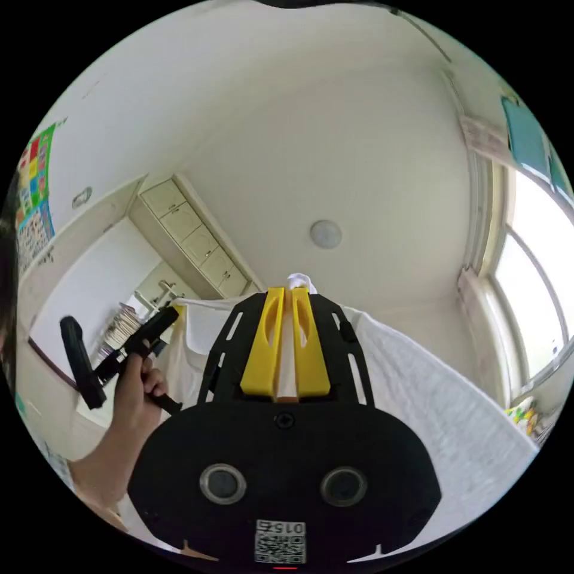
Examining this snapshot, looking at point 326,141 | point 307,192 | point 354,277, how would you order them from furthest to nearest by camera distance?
point 354,277 > point 307,192 > point 326,141

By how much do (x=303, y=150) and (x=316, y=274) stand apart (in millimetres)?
1774

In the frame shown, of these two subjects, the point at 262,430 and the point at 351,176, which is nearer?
the point at 262,430

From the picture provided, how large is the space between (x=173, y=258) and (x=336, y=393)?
2943 mm

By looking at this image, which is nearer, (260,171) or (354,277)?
(260,171)

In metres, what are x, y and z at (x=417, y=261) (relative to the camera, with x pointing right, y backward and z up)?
(1.893, -2.034, 0.447)

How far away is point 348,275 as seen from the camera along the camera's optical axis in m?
2.559

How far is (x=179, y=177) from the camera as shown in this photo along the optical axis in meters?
1.922

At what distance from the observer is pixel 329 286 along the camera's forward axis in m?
2.813

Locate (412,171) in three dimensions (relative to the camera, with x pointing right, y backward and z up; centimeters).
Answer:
(134.8, -124.9, 130.6)

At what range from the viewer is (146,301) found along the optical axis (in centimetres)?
199.1

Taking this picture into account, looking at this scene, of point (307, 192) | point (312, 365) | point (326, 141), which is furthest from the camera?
point (307, 192)

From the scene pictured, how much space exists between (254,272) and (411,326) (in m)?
3.076

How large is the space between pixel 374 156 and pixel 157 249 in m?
3.275

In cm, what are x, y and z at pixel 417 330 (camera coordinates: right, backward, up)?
(229.3, -244.3, -68.7)

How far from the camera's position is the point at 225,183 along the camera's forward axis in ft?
6.289

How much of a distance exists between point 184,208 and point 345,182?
2345 mm

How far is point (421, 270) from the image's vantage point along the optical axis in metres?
2.108

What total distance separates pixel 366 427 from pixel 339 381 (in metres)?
0.022

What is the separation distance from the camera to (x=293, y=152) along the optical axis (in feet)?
4.880

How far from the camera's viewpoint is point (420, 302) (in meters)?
2.554

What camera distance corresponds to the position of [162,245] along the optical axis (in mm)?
2139

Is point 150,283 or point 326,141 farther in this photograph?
point 150,283
